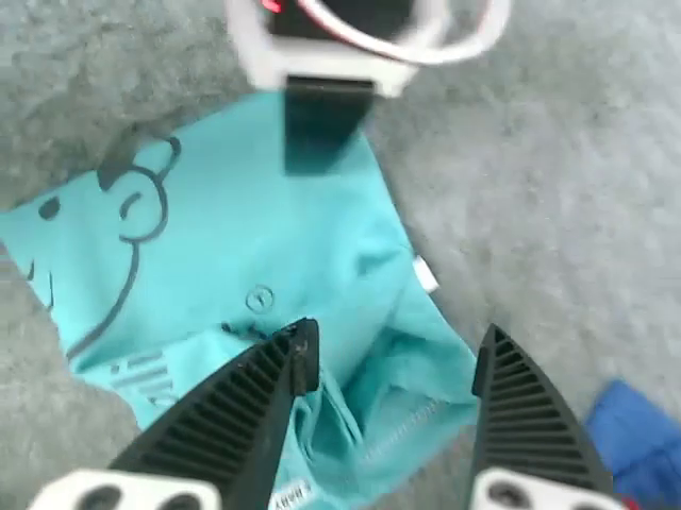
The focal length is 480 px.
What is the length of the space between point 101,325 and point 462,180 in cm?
17.3

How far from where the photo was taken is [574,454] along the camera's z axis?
0.084 meters

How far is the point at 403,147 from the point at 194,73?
0.099 m

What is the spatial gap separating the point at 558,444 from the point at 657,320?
23.1 cm

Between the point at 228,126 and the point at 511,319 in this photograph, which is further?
the point at 511,319

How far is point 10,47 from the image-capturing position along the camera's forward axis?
18.8cm

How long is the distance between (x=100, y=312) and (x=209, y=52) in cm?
11.7

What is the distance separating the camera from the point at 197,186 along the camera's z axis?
7.50 inches

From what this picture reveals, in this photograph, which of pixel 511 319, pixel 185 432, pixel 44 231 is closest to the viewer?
pixel 185 432

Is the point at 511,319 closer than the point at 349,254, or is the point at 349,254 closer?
the point at 349,254

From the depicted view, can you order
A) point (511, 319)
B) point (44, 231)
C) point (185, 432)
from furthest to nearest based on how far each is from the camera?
point (511, 319) > point (44, 231) > point (185, 432)

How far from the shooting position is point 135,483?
0.237 ft

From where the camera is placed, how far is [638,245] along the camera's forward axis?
26.7 cm

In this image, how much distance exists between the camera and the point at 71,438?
200mm

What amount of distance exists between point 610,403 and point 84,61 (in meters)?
0.302

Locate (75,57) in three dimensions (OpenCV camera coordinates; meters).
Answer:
(-0.112, -0.080, 0.194)

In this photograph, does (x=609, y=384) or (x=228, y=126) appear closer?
(x=228, y=126)

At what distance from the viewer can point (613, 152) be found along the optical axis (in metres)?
0.260

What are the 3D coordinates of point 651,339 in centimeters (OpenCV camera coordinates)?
(17.0, 4.8, 27.2)

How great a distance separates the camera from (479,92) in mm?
239

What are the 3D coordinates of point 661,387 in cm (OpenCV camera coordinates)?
(17.8, 7.6, 27.6)

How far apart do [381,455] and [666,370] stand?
0.607 ft

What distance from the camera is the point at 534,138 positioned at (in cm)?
24.8
